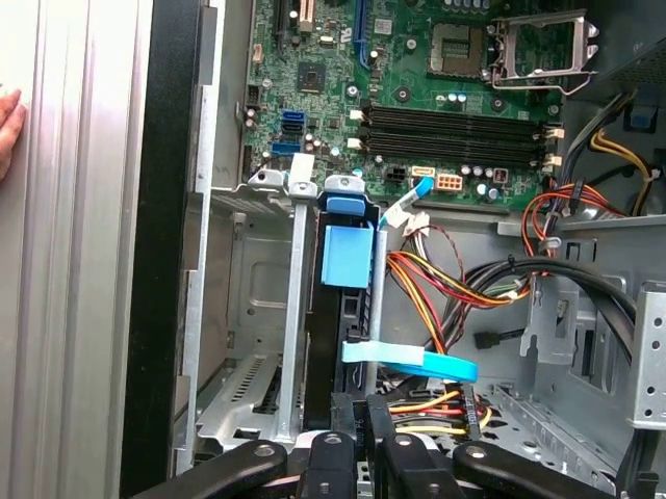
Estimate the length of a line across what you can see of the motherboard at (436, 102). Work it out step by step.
Actual span ~ 24.1 cm
Edge pixels: (245, 96), (559, 106)
Span in the image = sqrt((559 - 245)**2 + (106 - 96)**2) = 314 px
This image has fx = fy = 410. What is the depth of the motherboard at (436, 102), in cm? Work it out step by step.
Distance = focal length * actual span / span in the image = 410 * 24.1 / 314 = 31.5 cm
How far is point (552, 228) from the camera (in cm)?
30.3
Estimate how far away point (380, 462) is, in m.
0.11
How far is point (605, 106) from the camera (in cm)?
32.5
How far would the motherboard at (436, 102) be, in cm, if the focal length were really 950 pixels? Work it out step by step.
Distance = focal length * actual span / span in the image = 950 * 24.1 / 314 = 72.9 cm
